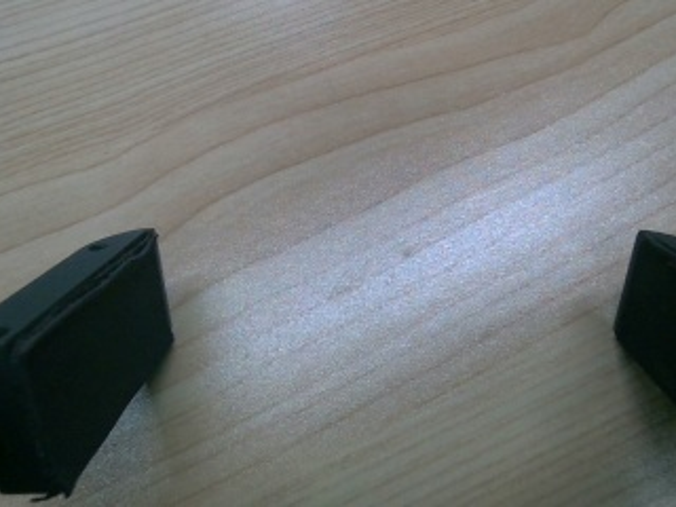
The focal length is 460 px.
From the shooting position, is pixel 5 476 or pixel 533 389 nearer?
pixel 5 476

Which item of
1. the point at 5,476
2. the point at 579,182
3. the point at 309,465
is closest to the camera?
the point at 5,476

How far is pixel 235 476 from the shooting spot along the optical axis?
8.8cm

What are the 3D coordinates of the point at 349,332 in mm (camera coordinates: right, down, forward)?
(3, 17, 97)

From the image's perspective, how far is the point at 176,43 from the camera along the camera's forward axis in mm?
130

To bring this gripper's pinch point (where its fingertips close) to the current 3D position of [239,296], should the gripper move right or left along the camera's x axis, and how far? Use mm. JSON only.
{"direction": "left", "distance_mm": 37}

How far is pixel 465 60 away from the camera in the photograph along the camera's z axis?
0.125m

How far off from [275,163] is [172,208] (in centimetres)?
2.7

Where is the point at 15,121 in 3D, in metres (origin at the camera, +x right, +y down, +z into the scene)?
(-0.083, -0.034, 0.122)

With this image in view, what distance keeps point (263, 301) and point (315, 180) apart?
0.032 m

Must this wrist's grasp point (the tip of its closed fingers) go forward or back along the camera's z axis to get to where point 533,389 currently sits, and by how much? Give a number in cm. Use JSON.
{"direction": "back", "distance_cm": 2.0}

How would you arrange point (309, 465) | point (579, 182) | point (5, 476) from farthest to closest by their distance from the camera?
point (579, 182) → point (309, 465) → point (5, 476)

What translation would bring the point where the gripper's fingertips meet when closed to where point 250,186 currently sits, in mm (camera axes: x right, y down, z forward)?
(-37, -18, 1)

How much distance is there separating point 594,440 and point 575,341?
0.020 metres

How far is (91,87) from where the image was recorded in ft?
0.411

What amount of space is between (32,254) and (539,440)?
0.116 metres

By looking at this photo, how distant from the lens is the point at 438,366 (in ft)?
0.308

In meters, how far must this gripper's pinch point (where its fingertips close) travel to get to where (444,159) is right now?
0.028

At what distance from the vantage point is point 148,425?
92mm

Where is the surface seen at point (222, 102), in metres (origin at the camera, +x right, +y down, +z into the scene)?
(-0.030, -0.040, 0.122)

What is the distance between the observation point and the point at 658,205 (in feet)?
0.347

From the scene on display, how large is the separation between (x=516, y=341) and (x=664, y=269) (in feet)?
0.105

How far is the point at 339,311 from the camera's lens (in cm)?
9.9

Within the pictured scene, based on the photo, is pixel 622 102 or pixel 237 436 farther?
pixel 622 102

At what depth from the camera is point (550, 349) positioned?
0.309 feet

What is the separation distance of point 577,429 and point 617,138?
0.074 meters
